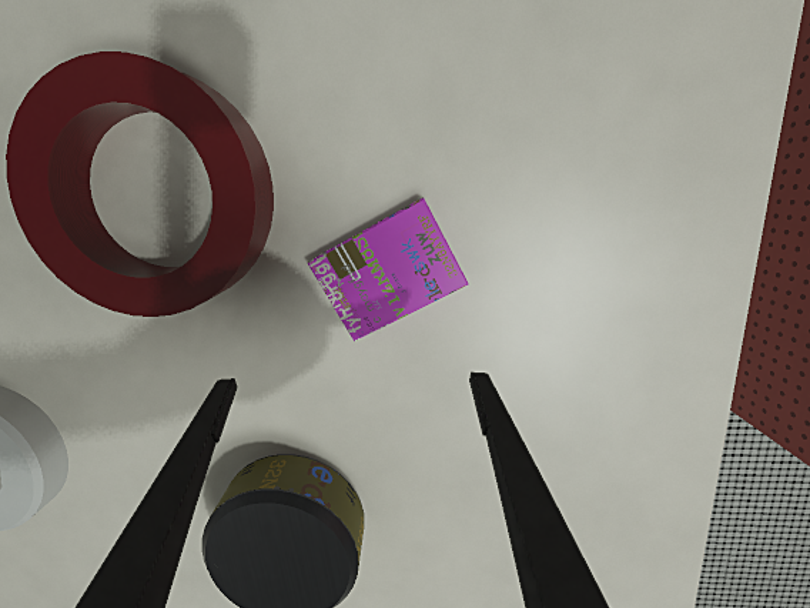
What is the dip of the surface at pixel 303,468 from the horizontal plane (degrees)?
90
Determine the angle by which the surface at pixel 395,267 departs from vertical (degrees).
90
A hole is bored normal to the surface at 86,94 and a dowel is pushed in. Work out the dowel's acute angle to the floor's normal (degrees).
0
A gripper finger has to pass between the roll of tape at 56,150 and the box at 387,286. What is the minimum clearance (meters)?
0.024
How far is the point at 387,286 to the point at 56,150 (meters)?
0.160
